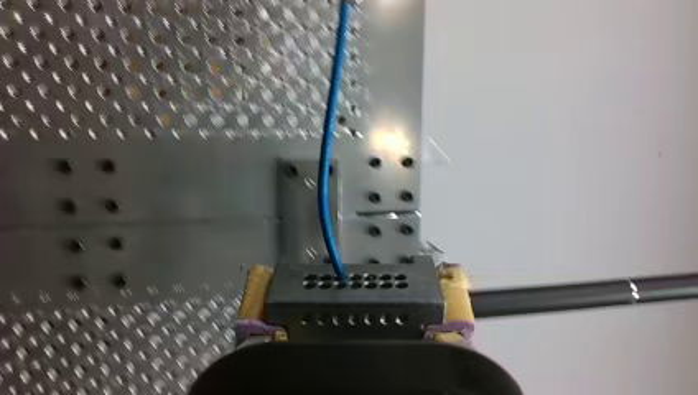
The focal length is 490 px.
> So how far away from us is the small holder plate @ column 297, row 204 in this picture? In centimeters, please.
41.2 cm.
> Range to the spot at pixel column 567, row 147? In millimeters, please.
489 mm.
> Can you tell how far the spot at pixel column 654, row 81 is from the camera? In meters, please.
0.495 m.
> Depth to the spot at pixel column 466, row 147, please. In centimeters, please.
46.4 cm.
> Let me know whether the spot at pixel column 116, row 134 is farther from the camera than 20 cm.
Yes.
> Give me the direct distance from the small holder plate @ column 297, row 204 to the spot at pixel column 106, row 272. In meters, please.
0.160 m.
